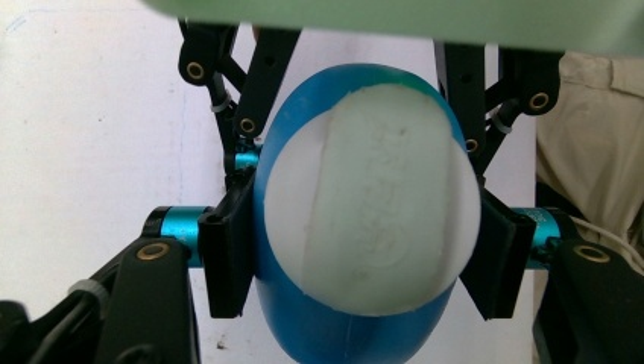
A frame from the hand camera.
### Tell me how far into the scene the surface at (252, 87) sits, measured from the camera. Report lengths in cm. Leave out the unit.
12.6

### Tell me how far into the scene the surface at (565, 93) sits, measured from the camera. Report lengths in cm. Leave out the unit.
38.8

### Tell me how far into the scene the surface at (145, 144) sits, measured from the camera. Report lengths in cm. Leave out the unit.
29.2

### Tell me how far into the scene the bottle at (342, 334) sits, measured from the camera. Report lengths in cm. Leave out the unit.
8.1

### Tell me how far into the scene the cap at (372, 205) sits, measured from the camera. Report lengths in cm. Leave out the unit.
6.2

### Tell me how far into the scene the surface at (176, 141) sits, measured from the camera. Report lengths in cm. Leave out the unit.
29.0

